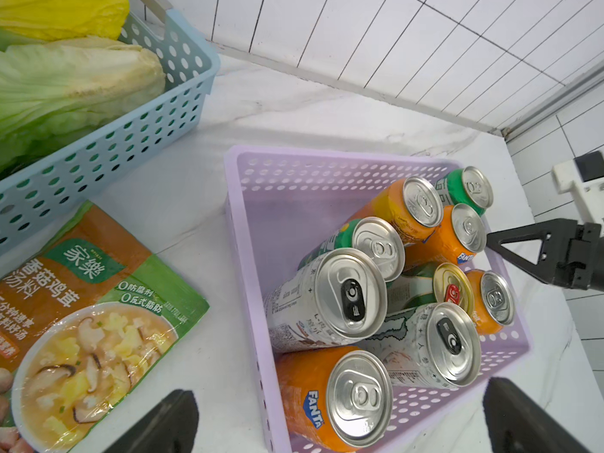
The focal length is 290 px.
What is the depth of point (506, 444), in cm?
8.1
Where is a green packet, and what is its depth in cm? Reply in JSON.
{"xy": [21, 367], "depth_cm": 19.3}
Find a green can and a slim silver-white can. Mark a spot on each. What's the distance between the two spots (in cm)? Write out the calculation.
Green can: pixel (466, 184), depth ≈ 33.7 cm
Slim silver-white can: pixel (325, 308), depth ≈ 17.3 cm
Difference across the image ≈ 18.9 cm
Depth difference = 33.7 - 17.3 = 16.4 cm
Distance = sqrt(difference across the image^2 + depth difference^2) = sqrt(18.9^2 + 16.4^2) = 25.0 cm
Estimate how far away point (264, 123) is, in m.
0.373
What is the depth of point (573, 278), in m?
0.278
